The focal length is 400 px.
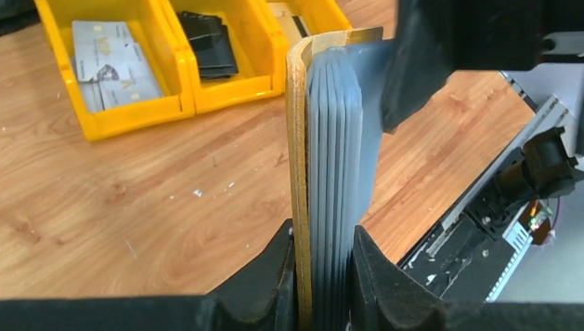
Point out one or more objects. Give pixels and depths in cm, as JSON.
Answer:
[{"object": "sleeves", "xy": [339, 138], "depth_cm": 8.9}, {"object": "black folded pouch", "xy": [209, 45], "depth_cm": 55.9}, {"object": "yellow bin", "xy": [139, 117], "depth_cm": 46.3}]

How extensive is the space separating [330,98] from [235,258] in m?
0.40

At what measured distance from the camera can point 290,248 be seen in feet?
0.37

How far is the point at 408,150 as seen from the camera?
1.996ft

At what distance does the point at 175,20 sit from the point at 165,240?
0.817 ft

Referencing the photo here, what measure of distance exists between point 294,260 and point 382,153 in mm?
497

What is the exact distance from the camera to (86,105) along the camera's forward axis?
1.572ft

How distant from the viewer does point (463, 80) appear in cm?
72.1

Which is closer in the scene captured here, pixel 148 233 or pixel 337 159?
pixel 337 159

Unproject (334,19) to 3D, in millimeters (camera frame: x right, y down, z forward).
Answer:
(63, -211, 582)

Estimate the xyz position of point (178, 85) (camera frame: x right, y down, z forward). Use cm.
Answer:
(-12.9, -9.2, 47.8)

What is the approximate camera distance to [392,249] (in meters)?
0.53

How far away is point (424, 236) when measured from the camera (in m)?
0.56

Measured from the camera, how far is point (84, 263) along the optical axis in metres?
0.42

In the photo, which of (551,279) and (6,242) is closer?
(6,242)

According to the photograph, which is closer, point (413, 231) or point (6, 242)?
point (6, 242)

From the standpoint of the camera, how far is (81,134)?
1.550ft

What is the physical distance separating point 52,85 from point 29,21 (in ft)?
0.28
